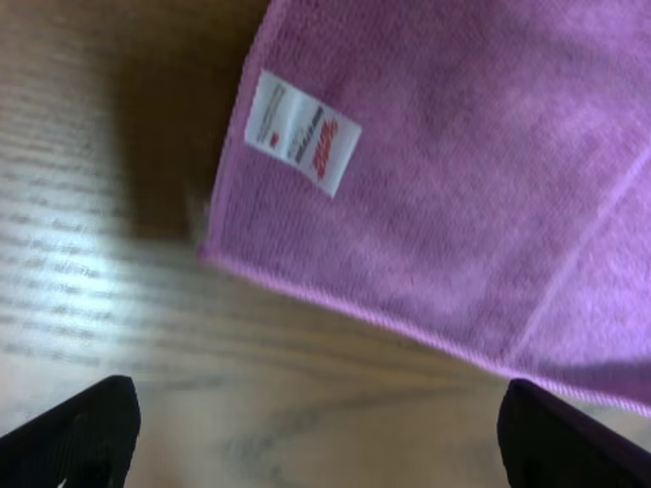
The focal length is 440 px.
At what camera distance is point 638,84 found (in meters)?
0.161

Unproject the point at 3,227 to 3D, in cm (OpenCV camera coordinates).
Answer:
(-9.0, -0.5, 12.0)

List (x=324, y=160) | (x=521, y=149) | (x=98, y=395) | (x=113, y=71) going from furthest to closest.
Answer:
(x=521, y=149), (x=324, y=160), (x=113, y=71), (x=98, y=395)

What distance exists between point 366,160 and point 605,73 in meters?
0.092

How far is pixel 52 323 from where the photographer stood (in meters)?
0.133

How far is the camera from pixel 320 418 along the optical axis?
0.175 m

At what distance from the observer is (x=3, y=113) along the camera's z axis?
11.1 centimetres

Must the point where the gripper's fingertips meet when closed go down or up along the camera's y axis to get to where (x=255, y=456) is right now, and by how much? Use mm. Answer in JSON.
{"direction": "down", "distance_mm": 50}

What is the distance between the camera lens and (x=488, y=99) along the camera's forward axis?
14.7 cm

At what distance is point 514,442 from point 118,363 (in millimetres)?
120

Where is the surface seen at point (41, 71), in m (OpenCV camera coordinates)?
(-0.073, -0.044, 0.110)

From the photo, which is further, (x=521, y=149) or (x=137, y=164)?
(x=521, y=149)

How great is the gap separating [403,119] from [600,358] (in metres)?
0.155

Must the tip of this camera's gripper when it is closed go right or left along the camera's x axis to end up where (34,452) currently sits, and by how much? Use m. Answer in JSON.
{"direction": "left", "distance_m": 0.039}

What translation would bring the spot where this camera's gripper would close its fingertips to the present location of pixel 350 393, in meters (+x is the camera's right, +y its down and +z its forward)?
(0.013, 0.025, 0.079)

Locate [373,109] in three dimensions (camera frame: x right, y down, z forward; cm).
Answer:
(1.5, -4.2, 13.7)

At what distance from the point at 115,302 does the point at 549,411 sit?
12.1cm

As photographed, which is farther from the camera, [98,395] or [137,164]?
[137,164]

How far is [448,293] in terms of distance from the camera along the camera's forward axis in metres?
0.170

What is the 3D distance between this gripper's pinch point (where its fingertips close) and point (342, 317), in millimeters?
67

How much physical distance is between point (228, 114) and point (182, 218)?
0.034 m

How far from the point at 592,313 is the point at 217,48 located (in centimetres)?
18.7

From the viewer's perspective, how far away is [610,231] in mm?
183

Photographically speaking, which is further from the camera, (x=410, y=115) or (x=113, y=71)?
(x=410, y=115)

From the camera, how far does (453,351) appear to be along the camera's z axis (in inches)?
7.16

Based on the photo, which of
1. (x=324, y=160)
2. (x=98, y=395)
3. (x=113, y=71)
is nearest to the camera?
(x=98, y=395)

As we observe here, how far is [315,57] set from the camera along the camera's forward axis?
12.7cm
